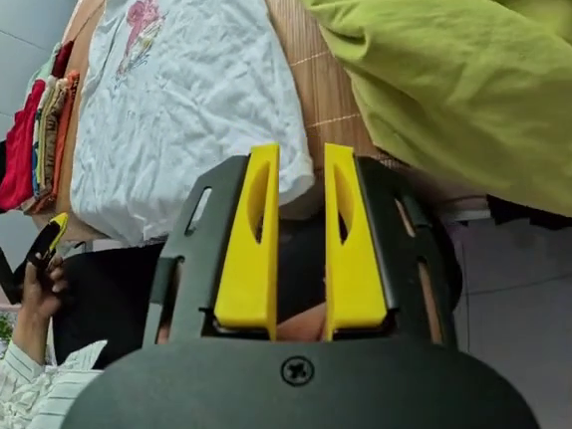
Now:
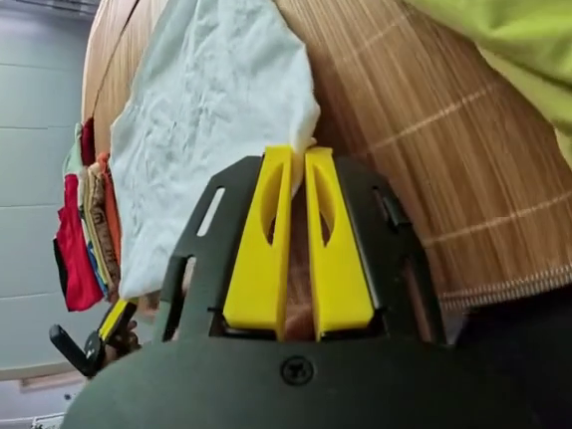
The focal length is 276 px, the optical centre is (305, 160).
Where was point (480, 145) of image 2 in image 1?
[315, 85]
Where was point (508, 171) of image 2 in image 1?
[326, 102]
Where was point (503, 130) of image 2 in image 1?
[330, 78]
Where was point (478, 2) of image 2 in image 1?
out of view
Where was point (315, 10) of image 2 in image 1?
out of view
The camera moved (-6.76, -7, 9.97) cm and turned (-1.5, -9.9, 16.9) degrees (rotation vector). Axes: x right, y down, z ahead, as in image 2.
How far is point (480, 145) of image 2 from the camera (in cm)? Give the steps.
Match in image 1: (315, 85)
Lens distortion: too large to triangulate
Estimated depth ≈ 13.4 cm
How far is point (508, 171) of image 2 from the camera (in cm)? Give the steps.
Match in image 1: (326, 102)
Lens distortion: too large to triangulate
Estimated depth ≈ 12.3 cm
